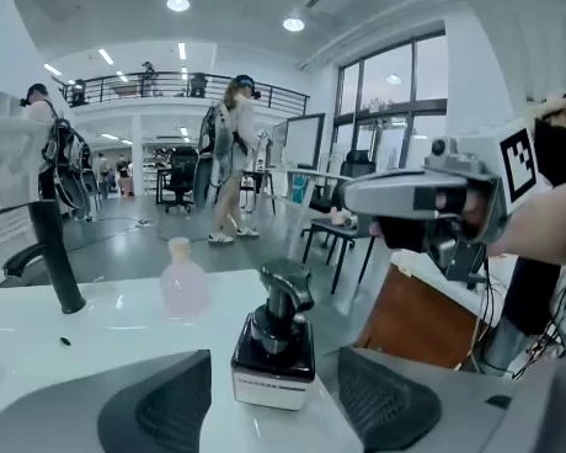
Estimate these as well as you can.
<question>Compare the depth of the point at [318, 294] and the square black pump bottle near [275, 364]; which is closer to the camera?
(A) the point at [318, 294]
(B) the square black pump bottle near [275, 364]</question>
<answer>(B)</answer>
<question>The point at [329, 341] vs the point at [229, 112]: is the first one farther from the camera?
(A) No
(B) Yes</question>
<answer>(A)</answer>
<question>Which is the closer of the two, the point at [154, 170] or the point at [132, 126]?
(A) the point at [132, 126]
(B) the point at [154, 170]</question>
<answer>(A)</answer>
<question>the depth at the point at [385, 315]?
(A) 1.417 meters
(B) 0.649 meters
(C) 0.297 meters
(D) 3.095 meters</question>
<answer>(B)</answer>
<question>What depth does the camera see the point at [393, 319] at?
(A) 2.926 meters
(B) 1.341 meters
(C) 0.281 meters
(D) 0.614 meters</question>
<answer>(D)</answer>
